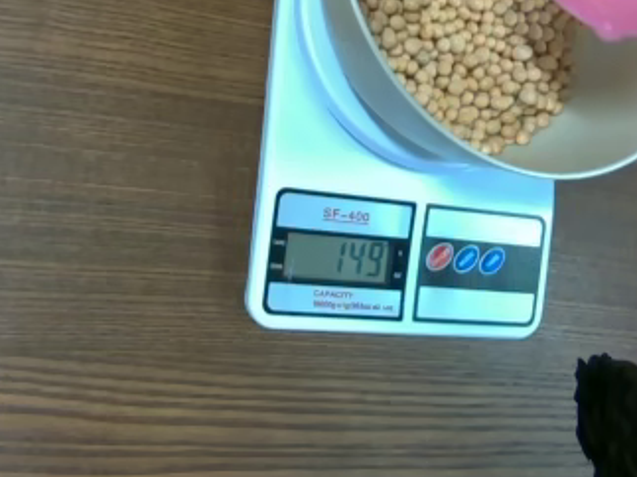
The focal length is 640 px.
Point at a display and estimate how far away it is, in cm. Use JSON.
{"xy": [346, 259], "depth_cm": 28.8}
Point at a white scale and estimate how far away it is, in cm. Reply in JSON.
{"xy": [399, 235], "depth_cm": 29.6}
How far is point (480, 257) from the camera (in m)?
0.31
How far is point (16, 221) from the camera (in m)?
0.27
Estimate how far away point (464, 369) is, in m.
0.32
